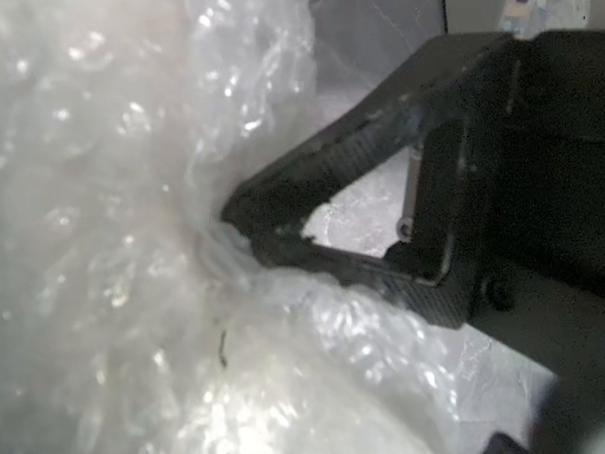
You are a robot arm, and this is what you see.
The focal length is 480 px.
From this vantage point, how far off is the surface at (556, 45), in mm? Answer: 98 mm
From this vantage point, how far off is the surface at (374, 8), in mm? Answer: 215 mm
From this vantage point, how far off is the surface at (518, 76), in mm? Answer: 104 mm
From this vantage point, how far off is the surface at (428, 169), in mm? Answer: 102 mm
